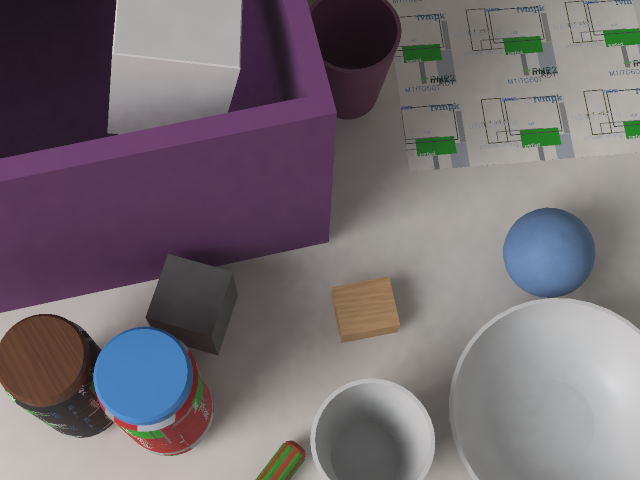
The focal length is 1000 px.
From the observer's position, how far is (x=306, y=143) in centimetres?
59.6

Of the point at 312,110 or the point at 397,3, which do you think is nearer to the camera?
the point at 312,110

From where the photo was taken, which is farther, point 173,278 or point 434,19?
point 434,19

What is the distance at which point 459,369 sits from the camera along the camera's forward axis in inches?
27.11

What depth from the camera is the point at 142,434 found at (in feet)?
2.03

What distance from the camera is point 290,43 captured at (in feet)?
1.98

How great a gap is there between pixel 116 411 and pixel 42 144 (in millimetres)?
290

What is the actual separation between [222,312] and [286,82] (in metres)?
0.17

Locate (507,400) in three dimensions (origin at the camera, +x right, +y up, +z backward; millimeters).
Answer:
(137, -117, -730)

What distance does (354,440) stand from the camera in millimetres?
719

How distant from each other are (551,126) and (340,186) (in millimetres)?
180

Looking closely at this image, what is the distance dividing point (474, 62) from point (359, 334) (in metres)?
0.26

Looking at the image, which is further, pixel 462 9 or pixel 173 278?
pixel 462 9

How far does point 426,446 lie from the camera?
2.121 ft

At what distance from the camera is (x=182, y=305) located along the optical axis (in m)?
0.69

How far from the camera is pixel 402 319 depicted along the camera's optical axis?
75.4 cm

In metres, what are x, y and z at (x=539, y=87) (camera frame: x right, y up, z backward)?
(0.181, 0.126, -0.822)
